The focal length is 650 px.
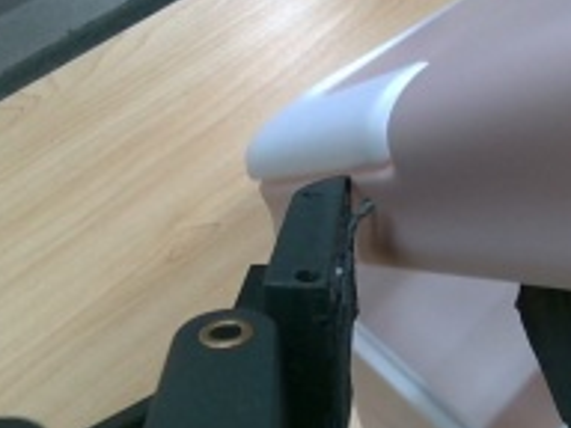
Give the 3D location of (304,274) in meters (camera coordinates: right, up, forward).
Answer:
(0.003, -0.007, 0.079)

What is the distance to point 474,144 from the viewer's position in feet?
0.255

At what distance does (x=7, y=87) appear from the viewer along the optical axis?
1.439 m

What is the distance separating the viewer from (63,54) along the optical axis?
1.477 meters

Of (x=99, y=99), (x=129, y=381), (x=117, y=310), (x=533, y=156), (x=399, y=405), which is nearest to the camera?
(x=533, y=156)

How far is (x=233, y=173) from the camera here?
370 millimetres

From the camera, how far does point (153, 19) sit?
0.474m

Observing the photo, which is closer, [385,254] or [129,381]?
[385,254]

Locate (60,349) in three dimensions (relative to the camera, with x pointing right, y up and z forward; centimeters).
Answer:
(-10.3, -6.3, 32.1)

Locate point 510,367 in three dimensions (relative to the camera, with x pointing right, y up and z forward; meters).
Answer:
(0.094, -0.064, 0.263)

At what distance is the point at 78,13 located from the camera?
5.140 feet

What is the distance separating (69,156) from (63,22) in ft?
4.204

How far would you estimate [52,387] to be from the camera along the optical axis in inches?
12.18

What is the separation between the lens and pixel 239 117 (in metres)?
0.397

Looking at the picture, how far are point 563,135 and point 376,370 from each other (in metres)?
0.115

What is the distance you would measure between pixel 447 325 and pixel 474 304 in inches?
0.62

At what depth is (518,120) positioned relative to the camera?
70 mm

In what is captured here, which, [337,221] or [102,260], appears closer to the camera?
[337,221]

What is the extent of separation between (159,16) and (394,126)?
41.8cm

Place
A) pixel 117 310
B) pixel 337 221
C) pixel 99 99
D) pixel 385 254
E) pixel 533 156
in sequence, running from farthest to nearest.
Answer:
1. pixel 99 99
2. pixel 117 310
3. pixel 385 254
4. pixel 337 221
5. pixel 533 156

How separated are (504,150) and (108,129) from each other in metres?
0.363

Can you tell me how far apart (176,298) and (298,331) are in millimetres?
256
